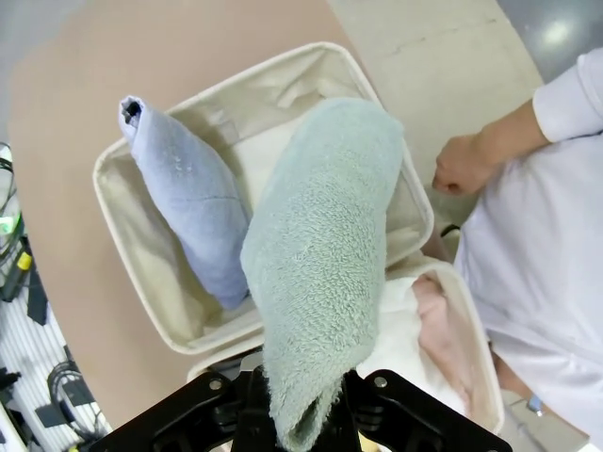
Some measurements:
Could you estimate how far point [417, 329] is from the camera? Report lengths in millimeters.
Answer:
295
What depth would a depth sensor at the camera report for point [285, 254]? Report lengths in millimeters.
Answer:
113
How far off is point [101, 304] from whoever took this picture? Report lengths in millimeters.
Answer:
448
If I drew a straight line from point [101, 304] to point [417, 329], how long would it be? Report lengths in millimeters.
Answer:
436
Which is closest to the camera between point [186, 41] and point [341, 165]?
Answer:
point [341, 165]
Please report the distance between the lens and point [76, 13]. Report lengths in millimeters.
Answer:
434
